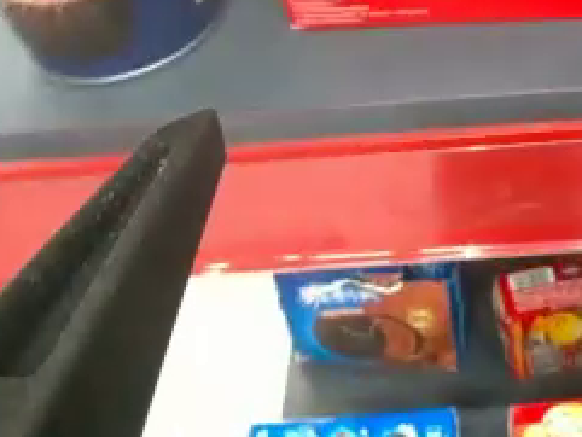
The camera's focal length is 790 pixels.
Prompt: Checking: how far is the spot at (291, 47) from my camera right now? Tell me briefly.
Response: In this image, the depth of the spot at (291, 47) is roughly 244 millimetres.

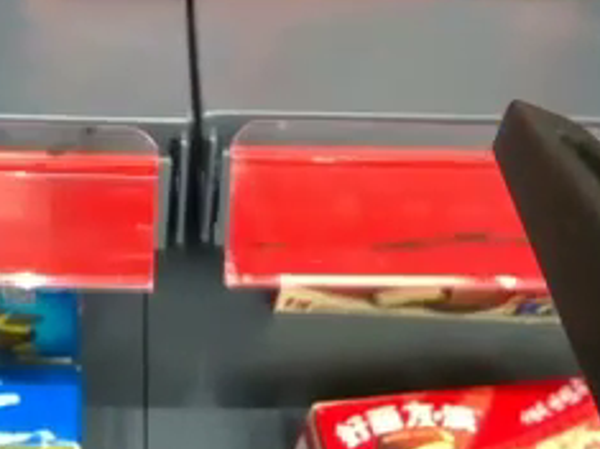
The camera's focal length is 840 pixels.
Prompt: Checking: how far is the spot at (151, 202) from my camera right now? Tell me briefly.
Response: In this image, the depth of the spot at (151, 202) is roughly 227 millimetres.

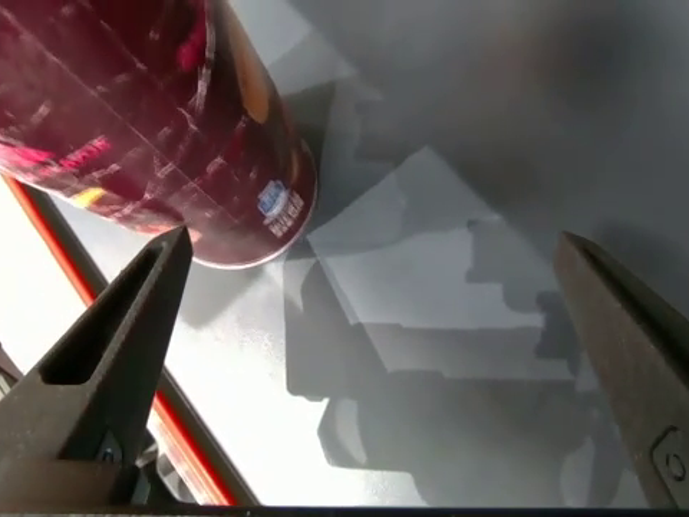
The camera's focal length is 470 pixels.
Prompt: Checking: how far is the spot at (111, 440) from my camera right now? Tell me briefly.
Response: In this image, the depth of the spot at (111, 440) is roughly 78 millimetres.

